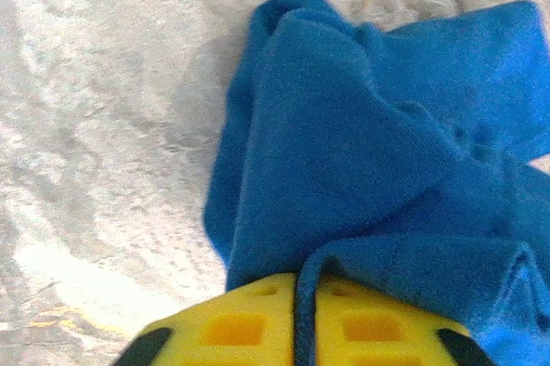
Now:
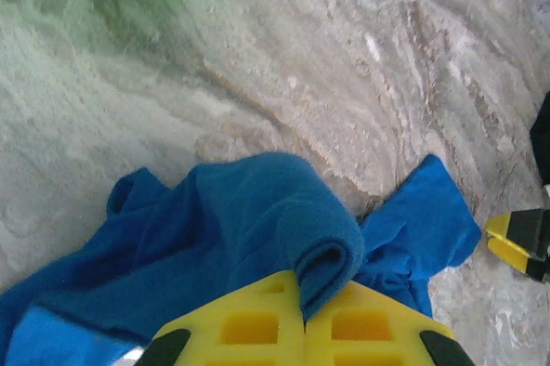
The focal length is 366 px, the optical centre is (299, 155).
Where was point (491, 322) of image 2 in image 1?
out of view
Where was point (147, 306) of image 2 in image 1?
[260, 188]
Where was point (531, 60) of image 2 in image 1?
out of view
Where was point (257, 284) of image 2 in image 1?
on the gripper
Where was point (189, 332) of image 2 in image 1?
on the gripper
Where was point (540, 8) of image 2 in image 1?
out of view
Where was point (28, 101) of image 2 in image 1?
out of view
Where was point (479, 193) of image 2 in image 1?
out of view
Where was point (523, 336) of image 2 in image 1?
out of view
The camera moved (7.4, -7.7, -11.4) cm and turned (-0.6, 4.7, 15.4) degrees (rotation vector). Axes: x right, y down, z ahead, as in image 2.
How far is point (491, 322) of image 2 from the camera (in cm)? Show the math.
Match in image 1: out of view, so can't triangulate
Estimated depth ≈ 57.6 cm
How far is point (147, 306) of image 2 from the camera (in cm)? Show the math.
Match in image 1: (260, 188)
Lens distortion: small
With the camera's turn undone = (260, 188) rotated by (0.6, -4.7, -15.4) degrees = (240, 198)
Shift in y = 198 - 306 = -108 px
Pixels from centre = 198 - 155 = 43 px
Depth = (focal length * move down - pixels from centre * move ahead) / shift = (366 * (-7.7) - 43 * (-11.4)) / (-108) = (-2818.2 - (-490.2)) / (-108) = -2328 / (-108) = 21.6 cm
